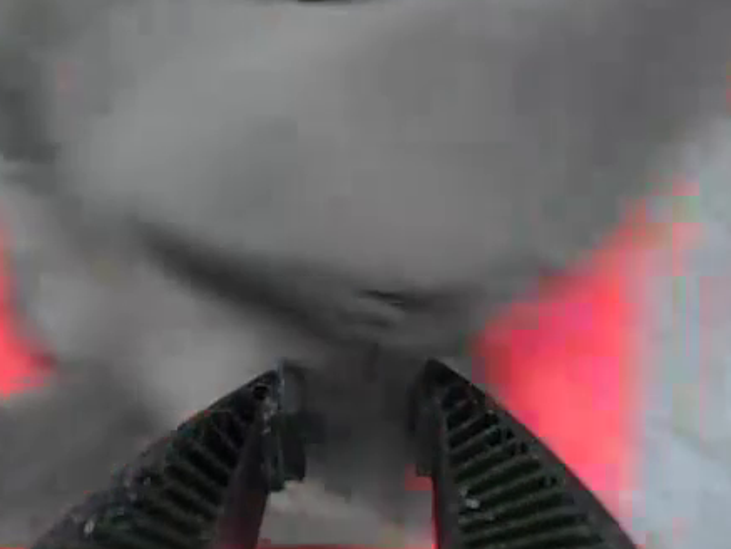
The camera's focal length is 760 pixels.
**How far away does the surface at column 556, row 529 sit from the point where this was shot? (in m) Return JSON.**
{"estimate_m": 0.090}

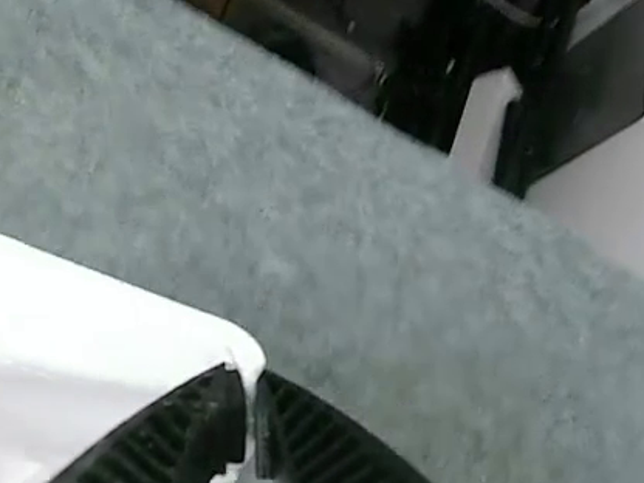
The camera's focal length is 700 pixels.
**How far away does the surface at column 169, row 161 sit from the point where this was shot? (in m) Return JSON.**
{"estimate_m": 0.321}

